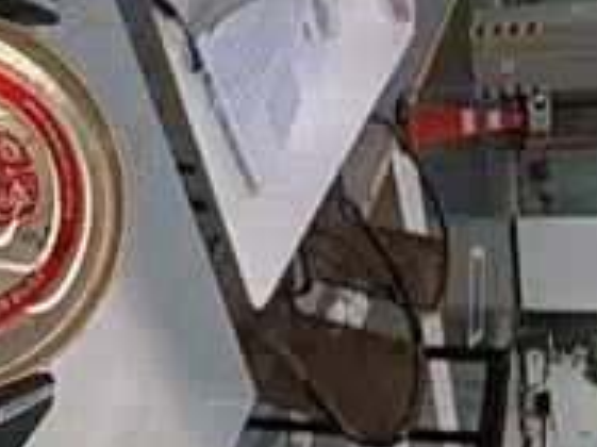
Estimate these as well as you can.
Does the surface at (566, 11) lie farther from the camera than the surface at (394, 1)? yes
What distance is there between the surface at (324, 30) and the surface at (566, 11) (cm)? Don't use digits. seven hundred thirty-four centimetres
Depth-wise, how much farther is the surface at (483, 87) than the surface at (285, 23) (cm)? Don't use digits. seven hundred two centimetres
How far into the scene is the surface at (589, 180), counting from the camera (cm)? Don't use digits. one thousand thirty-three centimetres
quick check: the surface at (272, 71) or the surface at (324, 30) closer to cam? the surface at (272, 71)
